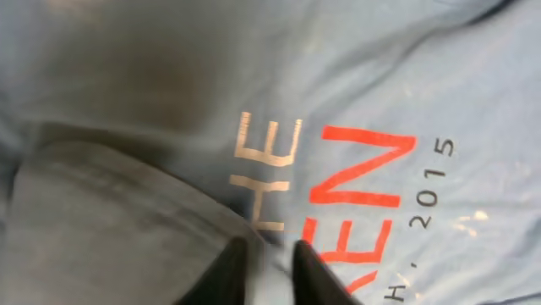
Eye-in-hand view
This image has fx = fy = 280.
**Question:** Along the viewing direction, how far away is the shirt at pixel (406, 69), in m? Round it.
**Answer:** 0.13 m

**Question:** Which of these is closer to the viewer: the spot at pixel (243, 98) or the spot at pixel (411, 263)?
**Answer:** the spot at pixel (243, 98)

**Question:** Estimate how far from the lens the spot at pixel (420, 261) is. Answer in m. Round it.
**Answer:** 0.18 m

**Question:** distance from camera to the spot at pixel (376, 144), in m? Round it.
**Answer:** 0.14 m

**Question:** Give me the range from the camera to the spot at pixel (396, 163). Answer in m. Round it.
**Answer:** 0.15 m

